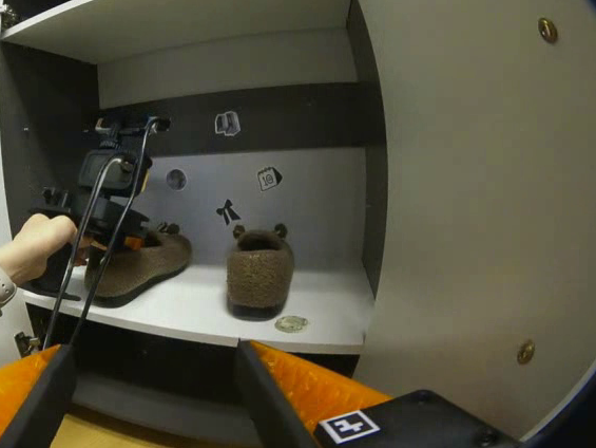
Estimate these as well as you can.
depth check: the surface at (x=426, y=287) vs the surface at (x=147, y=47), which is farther the surface at (x=147, y=47)
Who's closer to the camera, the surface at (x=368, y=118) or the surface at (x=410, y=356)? the surface at (x=410, y=356)
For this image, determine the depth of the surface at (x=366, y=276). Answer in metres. 0.511 m
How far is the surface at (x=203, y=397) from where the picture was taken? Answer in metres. 0.437 m
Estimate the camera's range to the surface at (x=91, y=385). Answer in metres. 0.402 m
